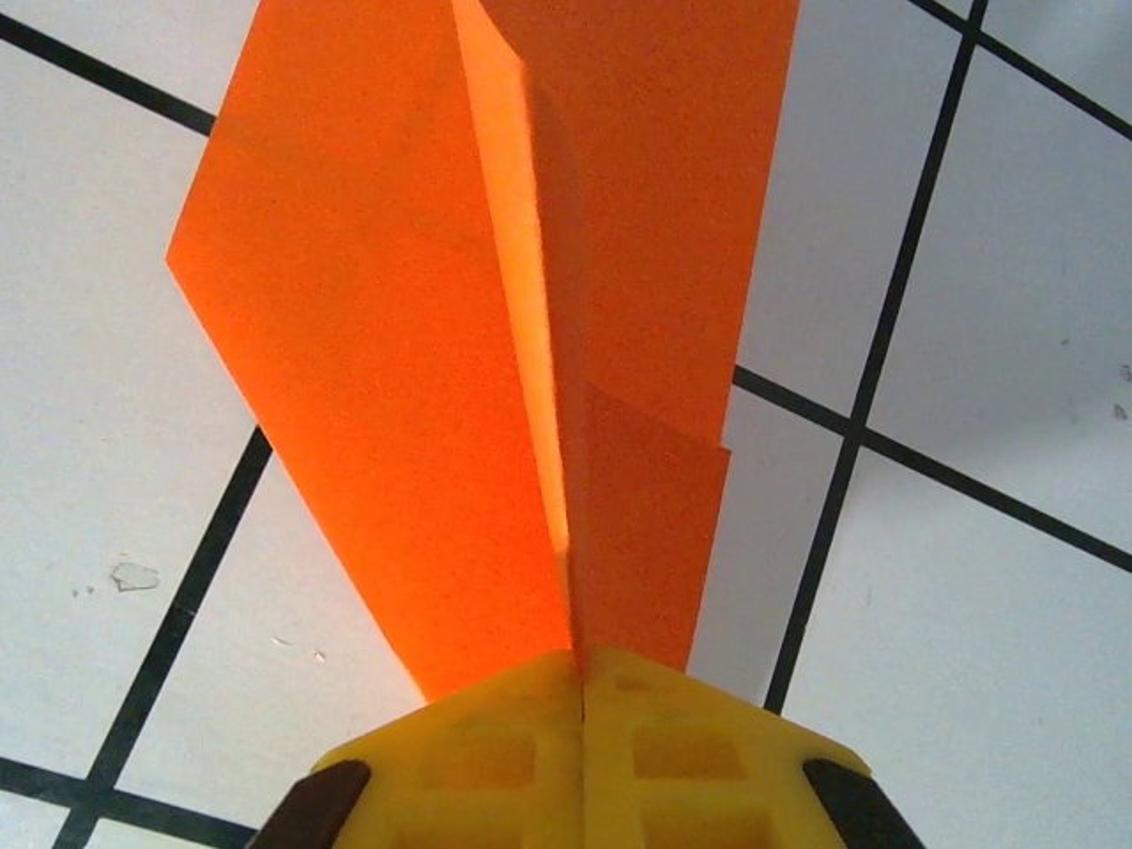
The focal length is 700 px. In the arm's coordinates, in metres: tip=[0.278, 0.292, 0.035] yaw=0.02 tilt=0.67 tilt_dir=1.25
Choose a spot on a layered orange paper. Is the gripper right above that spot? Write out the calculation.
Layered orange paper: at (462, 255)
Where the gripper would land: (541, 660)
Offset right in the picture ≈ -0.014 m
Offset up in the picture ≈ 0.068 m
Picture right, in the arm's axes = (cos(yaw), sin(yaw)) = (cos(0.02), sin(0.02)) = (1.000, 0.020)
Picture up, in the arm's axes = (-sin(yaw), cos(yaw)) = (-0.020, 1.000)
Move = offset right · picture right + offset up · picture up = -0.014 · (1.000, 0.020) + 0.068 · (-0.020, 1.000) = (-0.015, 0.068) m
Goal = tip + move = (0.278, 0.292) + (-0.015, 0.068) = (0.263, 0.360) m
Distance to move = √((-0.015)² + 0.068²) = 0.070 m
Lined up (within 0.02 m)? 0.070 ≥ 0.02, so no
